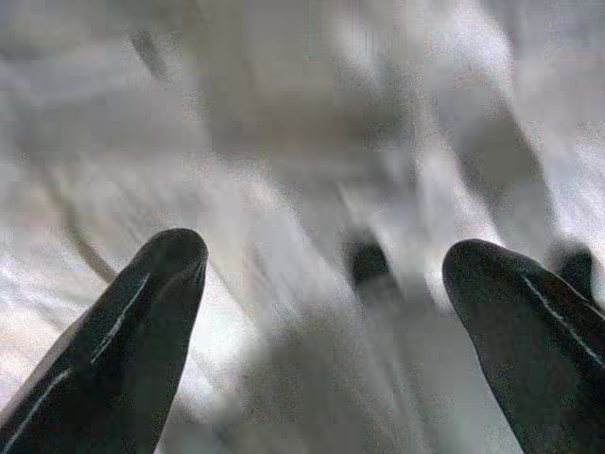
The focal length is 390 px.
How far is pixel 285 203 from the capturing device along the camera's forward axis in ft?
2.120

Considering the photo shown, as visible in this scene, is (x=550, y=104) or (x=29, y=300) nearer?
(x=550, y=104)

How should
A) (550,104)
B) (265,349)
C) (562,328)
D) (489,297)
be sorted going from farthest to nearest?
(265,349) → (550,104) → (489,297) → (562,328)

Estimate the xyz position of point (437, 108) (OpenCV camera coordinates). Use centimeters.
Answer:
(20.7, -18.8, 61.0)

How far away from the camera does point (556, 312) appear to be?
66 millimetres

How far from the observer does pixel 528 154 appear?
601 mm

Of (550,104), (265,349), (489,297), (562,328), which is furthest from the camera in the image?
(265,349)

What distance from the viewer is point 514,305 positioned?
0.074m

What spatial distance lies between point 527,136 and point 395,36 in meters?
0.260

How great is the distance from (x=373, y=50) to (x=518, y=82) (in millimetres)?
229

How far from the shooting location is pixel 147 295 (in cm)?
7.0

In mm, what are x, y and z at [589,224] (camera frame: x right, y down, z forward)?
(446, -4, 607)

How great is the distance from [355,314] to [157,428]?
611 mm

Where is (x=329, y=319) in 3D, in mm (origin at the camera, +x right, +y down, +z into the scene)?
(40, 161, 675)

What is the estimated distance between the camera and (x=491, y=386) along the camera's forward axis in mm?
86

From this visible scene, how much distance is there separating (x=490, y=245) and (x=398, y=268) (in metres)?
0.564

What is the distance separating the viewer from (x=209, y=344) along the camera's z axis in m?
0.709

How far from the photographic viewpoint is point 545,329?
6.6 cm

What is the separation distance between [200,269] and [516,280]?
72 millimetres

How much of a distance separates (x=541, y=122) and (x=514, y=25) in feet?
0.506

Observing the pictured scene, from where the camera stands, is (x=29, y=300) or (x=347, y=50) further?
(x=29, y=300)

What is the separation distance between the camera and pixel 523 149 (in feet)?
1.969

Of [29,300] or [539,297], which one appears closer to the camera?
[539,297]
